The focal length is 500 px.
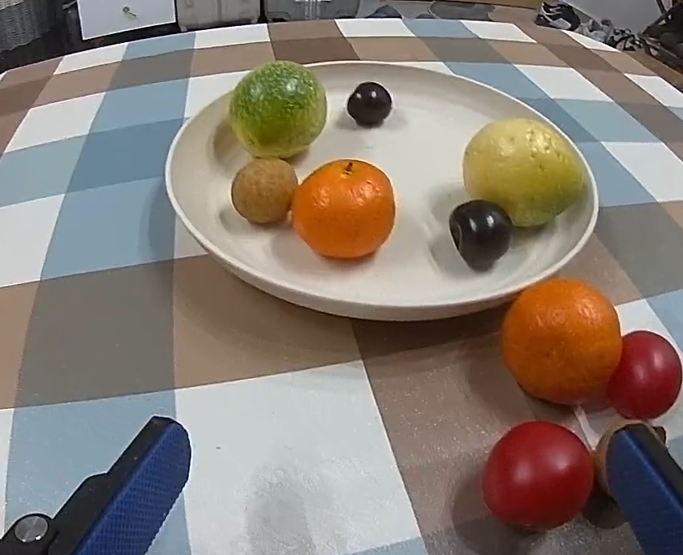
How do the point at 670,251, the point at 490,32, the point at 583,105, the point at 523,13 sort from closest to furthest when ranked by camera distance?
the point at 670,251 → the point at 583,105 → the point at 490,32 → the point at 523,13

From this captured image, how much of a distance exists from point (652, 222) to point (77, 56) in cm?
53.2

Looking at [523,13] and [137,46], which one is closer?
[137,46]

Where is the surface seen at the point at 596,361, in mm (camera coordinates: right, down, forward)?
(89, 30, 157)

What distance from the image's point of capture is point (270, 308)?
0.21 meters

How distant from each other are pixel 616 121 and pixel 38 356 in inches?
17.10

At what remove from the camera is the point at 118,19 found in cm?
156.3

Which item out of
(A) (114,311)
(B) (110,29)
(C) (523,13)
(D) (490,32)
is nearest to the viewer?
(A) (114,311)

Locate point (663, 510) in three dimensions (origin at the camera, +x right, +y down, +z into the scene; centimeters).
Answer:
(5.8, 4.3, 7.0)

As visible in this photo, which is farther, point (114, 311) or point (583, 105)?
point (583, 105)

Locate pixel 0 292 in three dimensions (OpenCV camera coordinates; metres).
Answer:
(-0.175, 0.007, 0.211)

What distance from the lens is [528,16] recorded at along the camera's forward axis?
7.153ft

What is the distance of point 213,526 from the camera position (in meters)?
0.15

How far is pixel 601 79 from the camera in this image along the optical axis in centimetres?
42.9

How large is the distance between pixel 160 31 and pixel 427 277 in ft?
6.18

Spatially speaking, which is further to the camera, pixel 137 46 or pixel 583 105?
pixel 137 46

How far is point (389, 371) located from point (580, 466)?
0.272ft

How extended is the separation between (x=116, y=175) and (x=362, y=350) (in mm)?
190

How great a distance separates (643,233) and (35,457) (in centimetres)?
32.8

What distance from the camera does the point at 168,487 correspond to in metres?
0.10

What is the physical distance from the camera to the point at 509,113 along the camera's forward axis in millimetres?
296

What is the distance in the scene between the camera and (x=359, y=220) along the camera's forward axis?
207 mm

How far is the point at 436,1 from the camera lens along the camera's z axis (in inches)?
86.32
